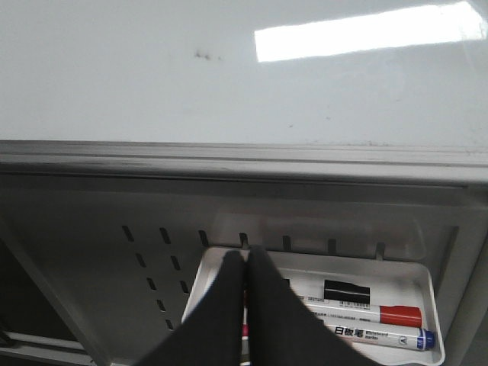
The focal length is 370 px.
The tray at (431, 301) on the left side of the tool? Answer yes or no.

no

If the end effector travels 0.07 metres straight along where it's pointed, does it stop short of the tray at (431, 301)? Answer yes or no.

yes

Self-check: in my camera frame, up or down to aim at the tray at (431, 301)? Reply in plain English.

Pointing the TCP at the tray at (431, 301) means moving it in the image down.

